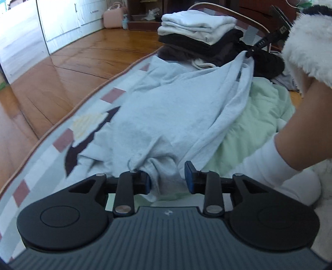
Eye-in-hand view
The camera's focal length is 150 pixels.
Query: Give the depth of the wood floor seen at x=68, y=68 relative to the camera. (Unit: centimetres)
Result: Around 70.9 centimetres.
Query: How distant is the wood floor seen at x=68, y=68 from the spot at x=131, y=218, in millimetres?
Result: Roughly 960 millimetres in a straight line.
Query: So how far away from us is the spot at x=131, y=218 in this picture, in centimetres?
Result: 5.7 centimetres from the camera.
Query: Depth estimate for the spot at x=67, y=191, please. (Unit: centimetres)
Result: About 6.8 centimetres from the camera.
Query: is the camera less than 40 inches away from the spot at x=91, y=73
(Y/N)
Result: Y
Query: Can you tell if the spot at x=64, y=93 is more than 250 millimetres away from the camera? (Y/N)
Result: Y
